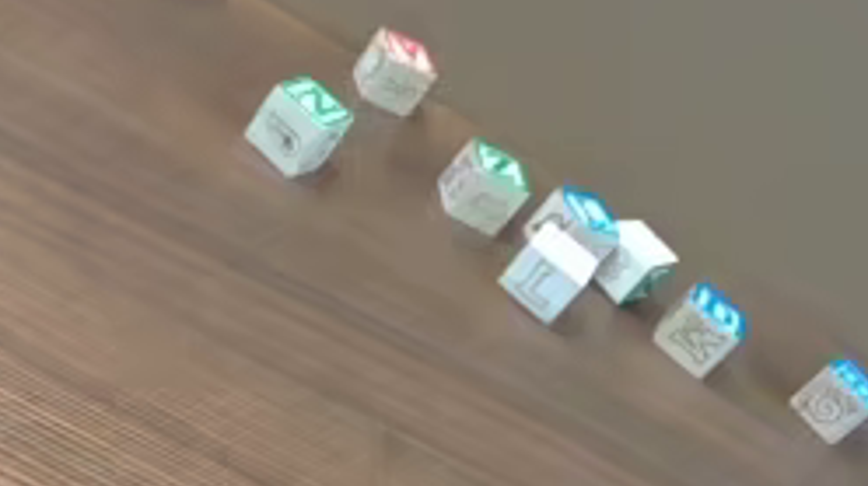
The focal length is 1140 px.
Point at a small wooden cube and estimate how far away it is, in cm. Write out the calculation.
Pixel: (295, 127)
Edges: (266, 97), (332, 155)
Size in the image = √((332 − 266)² + (155 − 97)²) = 88 px
Physical size ≈ 3.7 cm
Depth = focal length × physical size / size in the image = 1140 × 3.7 / 88 = 47.9 cm
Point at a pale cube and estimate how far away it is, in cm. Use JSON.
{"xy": [841, 396], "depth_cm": 57.5}
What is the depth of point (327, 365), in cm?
40.0
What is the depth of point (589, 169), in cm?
65.6
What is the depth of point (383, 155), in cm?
55.4
